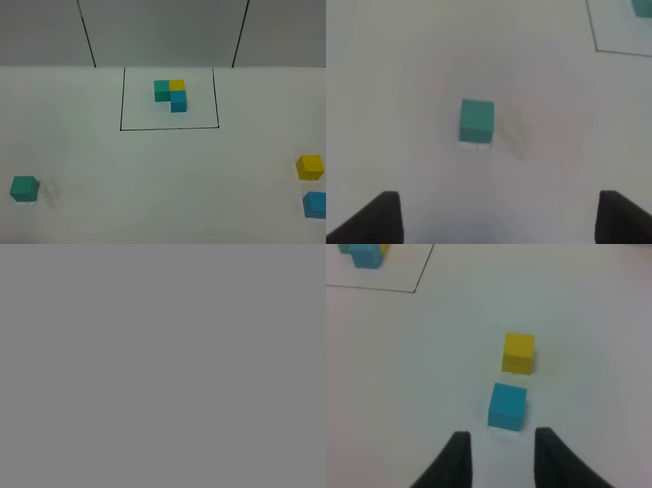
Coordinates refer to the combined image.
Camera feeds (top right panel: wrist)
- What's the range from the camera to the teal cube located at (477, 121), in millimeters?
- Around 381 millimeters.
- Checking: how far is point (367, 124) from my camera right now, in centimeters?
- Around 41.8 centimeters.
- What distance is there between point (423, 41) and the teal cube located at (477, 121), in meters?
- Around 0.191 meters.
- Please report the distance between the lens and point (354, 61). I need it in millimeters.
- Around 464 millimeters.
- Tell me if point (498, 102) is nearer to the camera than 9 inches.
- No.
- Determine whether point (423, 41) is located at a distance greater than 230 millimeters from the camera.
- Yes.
